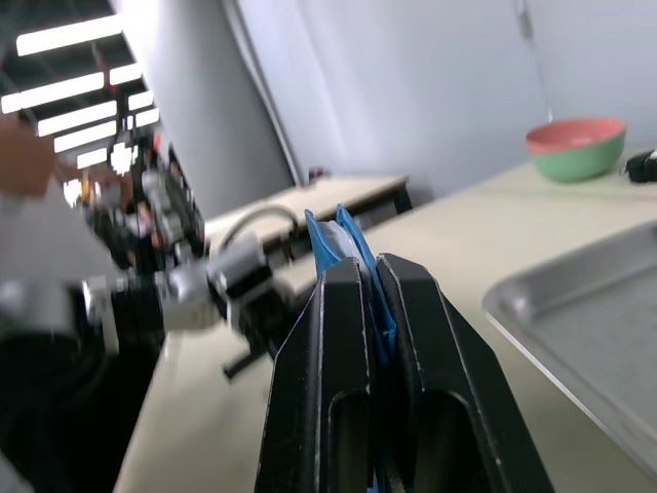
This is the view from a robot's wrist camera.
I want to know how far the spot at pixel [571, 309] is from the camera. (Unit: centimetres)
31.0 cm, roughly.
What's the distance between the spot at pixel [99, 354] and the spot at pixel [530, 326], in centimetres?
~35.3 cm
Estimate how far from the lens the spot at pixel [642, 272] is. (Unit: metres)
It's 0.323 m away.
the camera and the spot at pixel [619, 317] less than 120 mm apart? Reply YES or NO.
NO.
